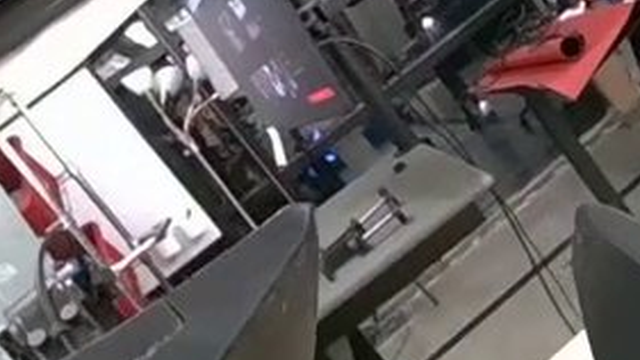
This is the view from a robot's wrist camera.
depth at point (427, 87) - 3.68 m
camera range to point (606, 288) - 0.09 m
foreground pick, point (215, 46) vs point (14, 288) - point (215, 46)
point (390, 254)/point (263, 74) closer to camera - point (390, 254)
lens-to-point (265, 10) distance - 1.06 m
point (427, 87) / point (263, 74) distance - 2.51 m
